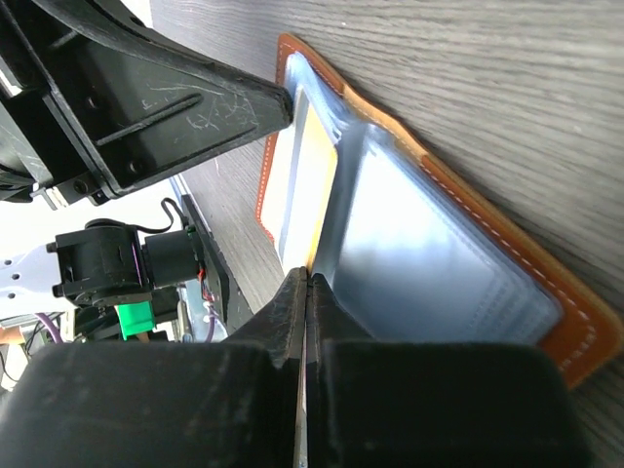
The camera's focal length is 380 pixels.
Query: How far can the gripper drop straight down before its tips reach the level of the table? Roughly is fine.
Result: The tips are 2 cm up.
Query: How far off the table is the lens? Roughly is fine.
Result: The camera is at 8 cm.
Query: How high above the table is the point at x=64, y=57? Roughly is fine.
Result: It's 9 cm up.
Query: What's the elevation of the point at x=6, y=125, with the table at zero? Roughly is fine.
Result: Its height is 11 cm.
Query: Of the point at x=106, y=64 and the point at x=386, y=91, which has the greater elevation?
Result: It's the point at x=106, y=64.
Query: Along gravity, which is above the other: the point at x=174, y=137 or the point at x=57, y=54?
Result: It's the point at x=57, y=54.
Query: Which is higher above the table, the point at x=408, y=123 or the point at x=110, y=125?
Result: The point at x=110, y=125 is higher.
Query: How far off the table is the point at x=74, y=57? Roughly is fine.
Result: It's 8 cm up.
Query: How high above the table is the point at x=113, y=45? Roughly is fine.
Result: Its height is 7 cm.
